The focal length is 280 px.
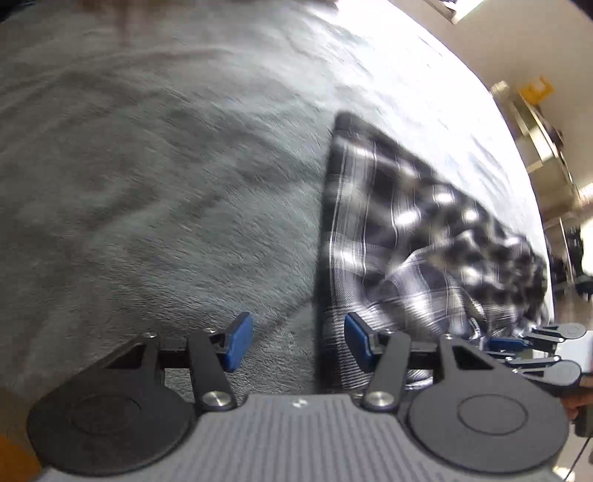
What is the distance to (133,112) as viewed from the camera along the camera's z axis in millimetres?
183

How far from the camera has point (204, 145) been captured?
21.0cm

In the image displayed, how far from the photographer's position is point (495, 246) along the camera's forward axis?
35.1cm

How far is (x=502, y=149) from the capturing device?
676mm

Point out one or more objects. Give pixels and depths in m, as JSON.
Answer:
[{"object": "plaid shirt", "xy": [400, 237], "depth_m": 0.265}, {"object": "gray blanket", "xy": [148, 193], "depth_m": 0.177}]

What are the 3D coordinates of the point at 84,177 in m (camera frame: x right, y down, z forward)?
(-0.155, -0.054, 0.152)

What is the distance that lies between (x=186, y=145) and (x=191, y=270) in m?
0.102

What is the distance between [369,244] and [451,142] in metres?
0.373

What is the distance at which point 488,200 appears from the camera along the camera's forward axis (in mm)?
455

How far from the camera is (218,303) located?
0.182 metres

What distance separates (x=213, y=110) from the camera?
225 mm

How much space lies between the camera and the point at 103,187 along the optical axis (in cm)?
15.9

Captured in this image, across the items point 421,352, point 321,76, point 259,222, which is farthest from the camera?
point 321,76

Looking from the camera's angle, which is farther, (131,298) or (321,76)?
(321,76)

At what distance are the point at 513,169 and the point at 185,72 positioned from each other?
0.941 m

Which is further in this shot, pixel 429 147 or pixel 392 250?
pixel 429 147

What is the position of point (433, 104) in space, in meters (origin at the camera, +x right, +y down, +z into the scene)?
(0.288, -0.311, 0.474)

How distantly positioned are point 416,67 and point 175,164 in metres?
0.639
